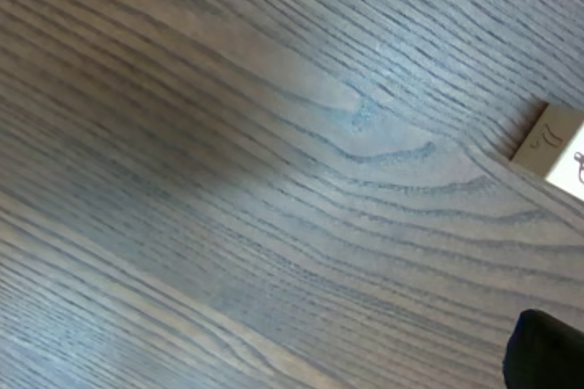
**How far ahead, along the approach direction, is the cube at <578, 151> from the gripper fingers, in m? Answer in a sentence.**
Measured along the approach axis, the fingertips are short of the cube at <578, 151> by 0.115 m.

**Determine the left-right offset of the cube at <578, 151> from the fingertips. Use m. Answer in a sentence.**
The left/right gap between the gripper fingers and the cube at <578, 151> measures 0.139 m to the right.

